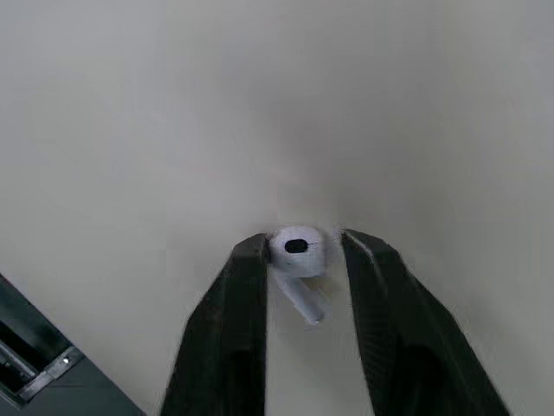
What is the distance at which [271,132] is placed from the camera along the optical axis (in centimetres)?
9.8

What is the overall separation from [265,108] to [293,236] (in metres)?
0.038

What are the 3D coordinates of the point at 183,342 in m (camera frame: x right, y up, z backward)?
(-0.018, -0.026, -0.065)

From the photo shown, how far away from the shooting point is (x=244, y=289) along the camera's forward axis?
7.1cm

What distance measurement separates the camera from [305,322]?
11.2 cm

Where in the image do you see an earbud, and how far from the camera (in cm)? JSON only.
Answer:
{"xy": [296, 251], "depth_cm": 9.6}

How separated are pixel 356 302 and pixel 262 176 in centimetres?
4.6

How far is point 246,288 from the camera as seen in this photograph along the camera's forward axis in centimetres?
7.2

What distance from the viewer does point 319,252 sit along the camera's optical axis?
0.100m

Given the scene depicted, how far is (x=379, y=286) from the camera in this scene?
0.070m

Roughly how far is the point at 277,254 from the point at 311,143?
0.111 feet

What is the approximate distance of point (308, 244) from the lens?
98 millimetres

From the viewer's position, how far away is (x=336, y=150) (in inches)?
3.89

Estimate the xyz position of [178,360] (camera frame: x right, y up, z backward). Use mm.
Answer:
(-19, -28, -62)
